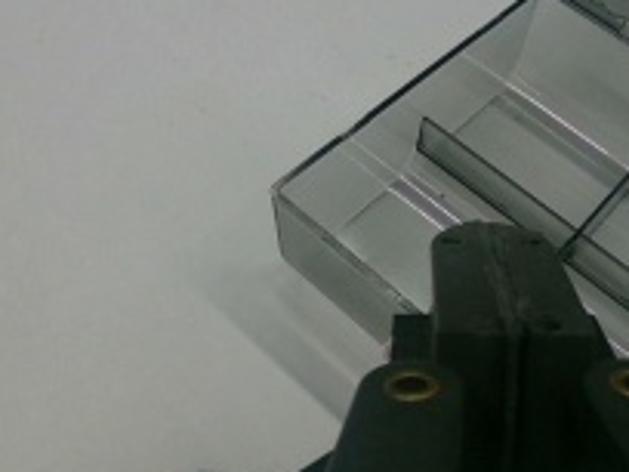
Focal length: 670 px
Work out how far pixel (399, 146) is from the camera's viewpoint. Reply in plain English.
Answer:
20.9cm from the camera.
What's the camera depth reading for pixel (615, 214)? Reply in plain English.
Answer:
Approximately 21.6cm.
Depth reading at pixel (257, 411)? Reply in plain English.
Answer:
Close to 18.6cm.
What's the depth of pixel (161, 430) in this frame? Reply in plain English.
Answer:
The depth is 18.4cm.
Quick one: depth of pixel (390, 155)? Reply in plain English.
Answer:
It's about 20.8cm away.
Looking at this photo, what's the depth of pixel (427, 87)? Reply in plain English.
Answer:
Around 19.7cm.
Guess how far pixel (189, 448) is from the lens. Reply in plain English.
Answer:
Close to 18.1cm.
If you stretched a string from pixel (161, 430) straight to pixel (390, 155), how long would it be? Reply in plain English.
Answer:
Looks like 10.2cm.
